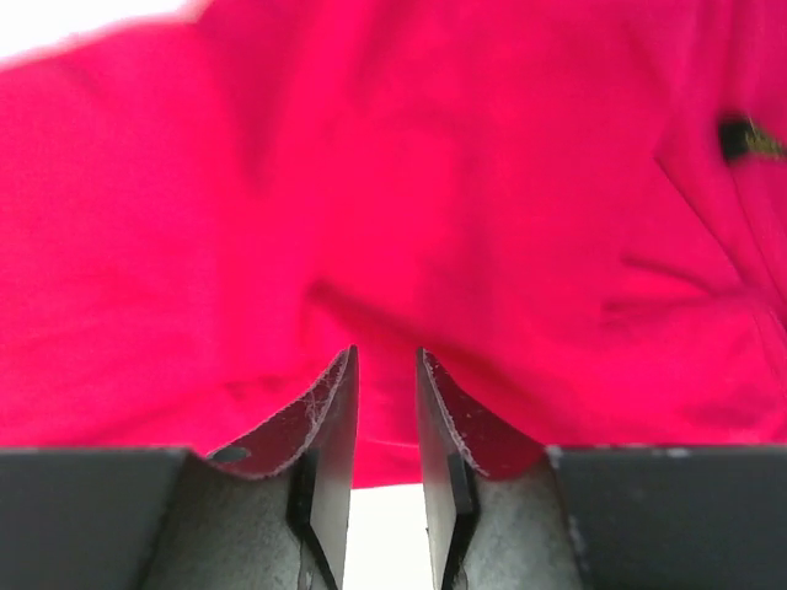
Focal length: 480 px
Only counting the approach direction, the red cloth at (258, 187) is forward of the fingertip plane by 0.07 meters.
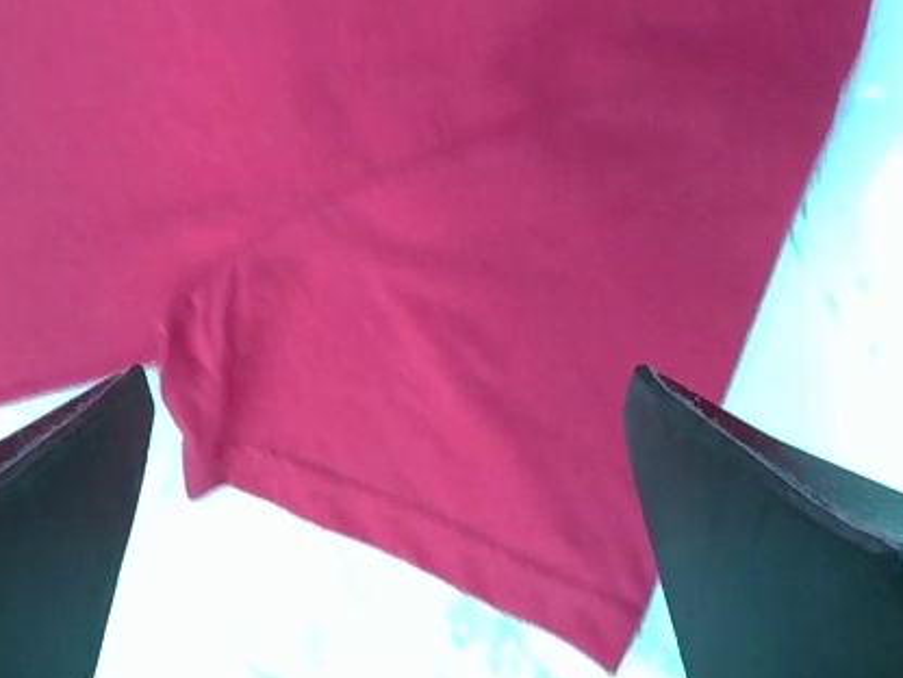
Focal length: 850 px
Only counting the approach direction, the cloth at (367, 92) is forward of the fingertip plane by 0.12 meters.
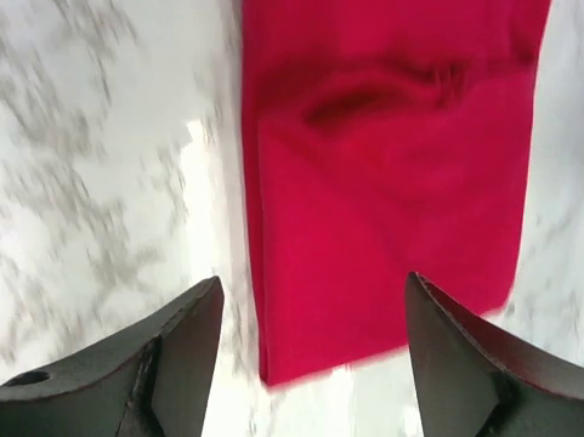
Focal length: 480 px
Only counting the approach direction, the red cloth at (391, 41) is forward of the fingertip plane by 0.15 meters.
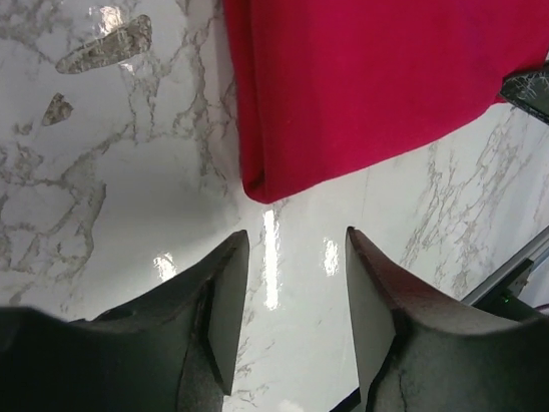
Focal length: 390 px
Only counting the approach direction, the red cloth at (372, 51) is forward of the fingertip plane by 0.05 meters.
